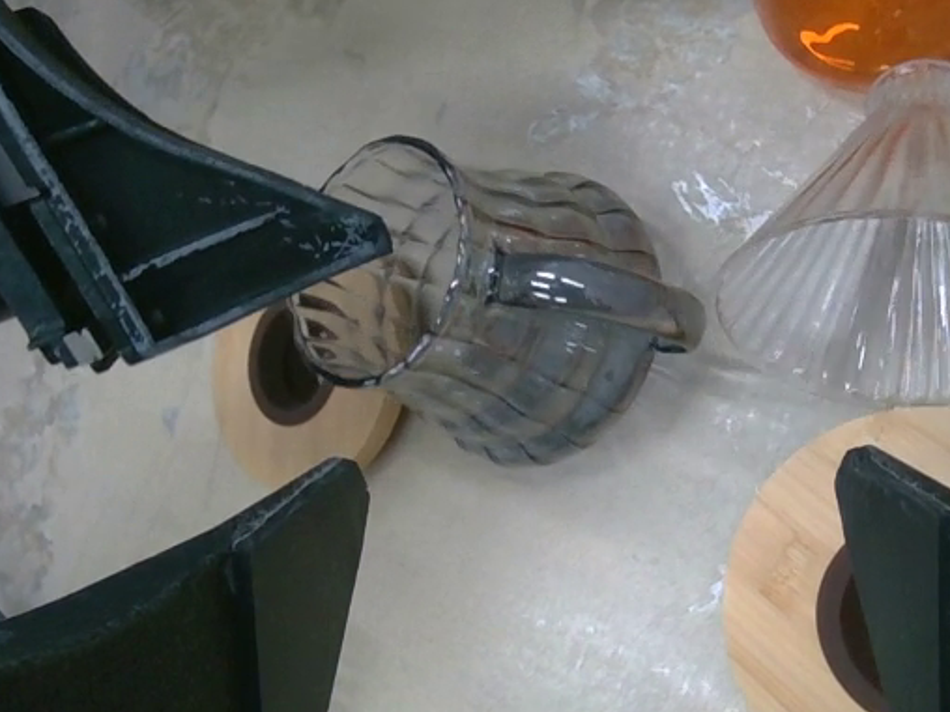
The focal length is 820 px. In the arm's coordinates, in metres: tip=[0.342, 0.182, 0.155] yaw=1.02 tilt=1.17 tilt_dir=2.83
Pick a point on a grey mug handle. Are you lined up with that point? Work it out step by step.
Grey mug handle: at (590, 288)
Spot straight below the gripper: (776, 613)
Offset right in the picture ≈ -0.029 m
Offset up in the picture ≈ 0.087 m
Picture right, in the arm's axes = (cos(yaw), sin(yaw)) = (cos(1.02), sin(1.02)) = (0.523, 0.852)
Picture up, in the arm's axes = (-sin(yaw), cos(yaw)) = (-0.852, 0.523)
Move = offset right × picture right + offset up × picture up = -0.029 × (0.523, 0.852) + 0.087 × (-0.852, 0.523) = (-0.089, 0.021) m
New position = tip + move = (0.342, 0.182) + (-0.089, 0.021) = (0.253, 0.203) m
Distance to move = √((-0.089)² + 0.021²) = 0.091 m
Lined up (within 0.02 m)? 0.091 ≥ 0.02, so no
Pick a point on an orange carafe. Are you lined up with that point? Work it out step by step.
Orange carafe: at (853, 21)
Spot straight below the gripper: (776, 613)
Offset right in the picture ≈ 0.044 m
Offset up in the picture ≈ 0.185 m
Picture right, in the arm's axes = (cos(yaw), sin(yaw)) = (cos(1.02), sin(1.02)) = (0.523, 0.852)
Picture up, in the arm's axes = (-sin(yaw), cos(yaw)) = (-0.852, 0.523)
Move = offset right × picture right + offset up × picture up = 0.044 × (0.523, 0.852) + 0.185 × (-0.852, 0.523) = (-0.135, 0.134) m
New position = tip + move = (0.342, 0.182) + (-0.135, 0.134) = (0.207, 0.316) m
Distance to move = √((-0.135)² + 0.134²) = 0.190 m
Lined up (within 0.02 m)? 0.190 ≥ 0.02, so no
